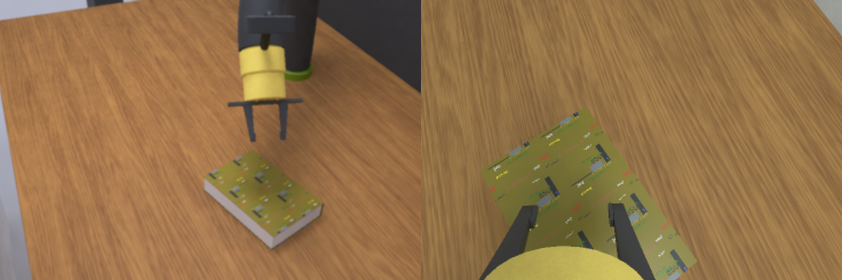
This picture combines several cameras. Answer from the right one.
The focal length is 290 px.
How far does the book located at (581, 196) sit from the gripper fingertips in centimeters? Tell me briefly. The book located at (581, 196) sits 10.4 cm from the gripper's fingertips.
